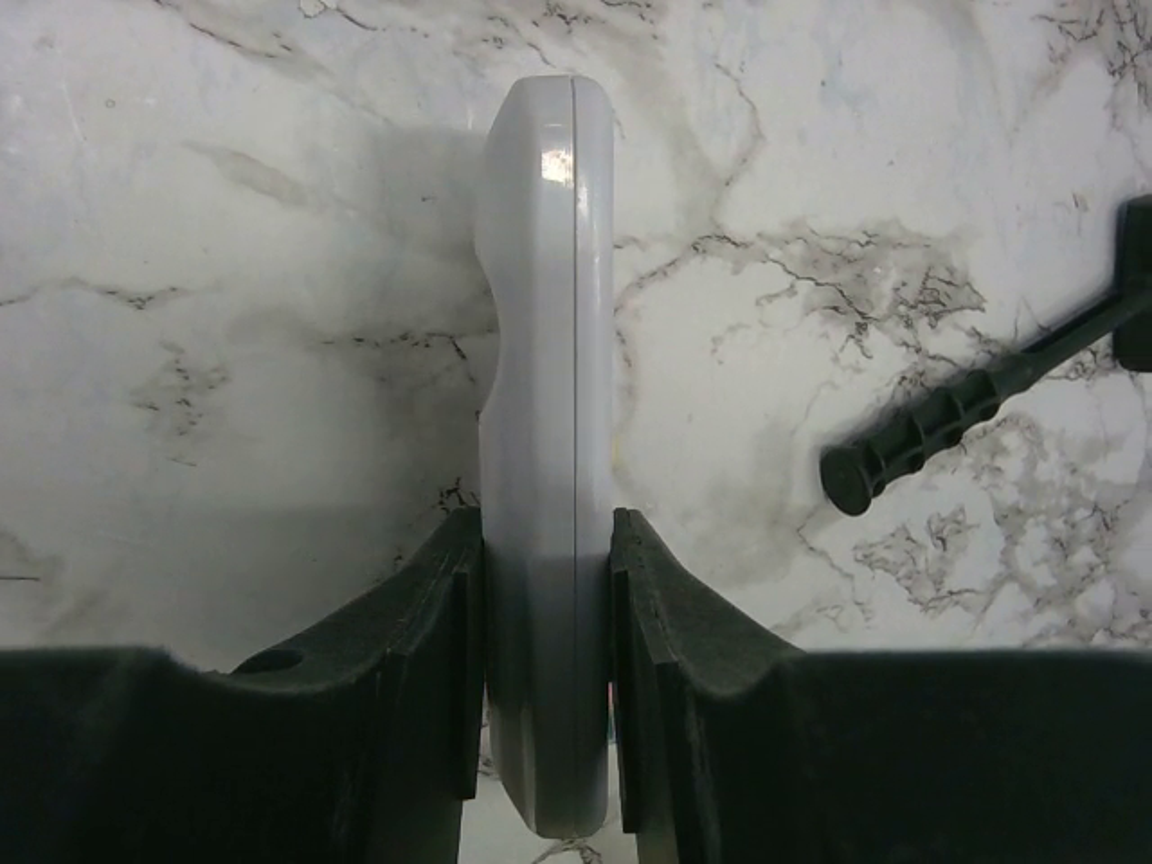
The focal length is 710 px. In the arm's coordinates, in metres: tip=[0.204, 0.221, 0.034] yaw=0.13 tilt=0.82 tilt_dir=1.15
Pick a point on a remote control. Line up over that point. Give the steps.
Remote control: pixel (546, 360)
Where the gripper would land: (509, 503)
Error right in the picture ≈ -0.017 m, after correcting for the viewing angle (in raw pixels, the point is right of the landing spot)
Error up in the picture ≈ 0.039 m
Picture right, in the arm's axes = (cos(yaw), sin(yaw)) = (cos(0.13), sin(0.13)) = (0.992, 0.130)
Picture up, in the arm's axes = (-sin(yaw), cos(yaw)) = (-0.130, 0.992)
Move = error right × picture right + error up × picture up = -0.017 × (0.992, 0.130) + 0.039 × (-0.130, 0.992) = (-0.022, 0.036) m
Goal = tip + move = (0.204, 0.221) + (-0.022, 0.036) = (0.182, 0.257) m
Length of the move = √((-0.022)² + 0.036²) = 0.042 m
Already lined up (within 0.02 m)? 0.042 ≥ 0.02, so no
